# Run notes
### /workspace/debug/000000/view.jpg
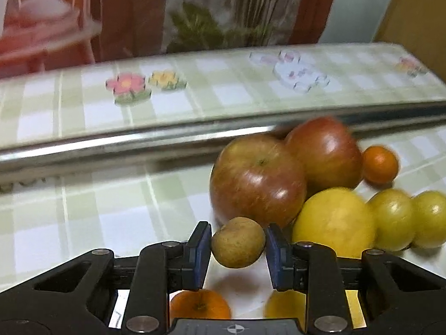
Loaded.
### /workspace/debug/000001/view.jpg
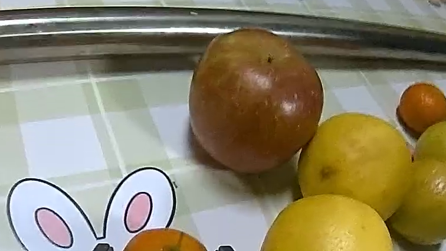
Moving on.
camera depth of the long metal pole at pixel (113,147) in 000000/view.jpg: 219 millimetres
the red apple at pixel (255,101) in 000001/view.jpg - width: 59 millimetres
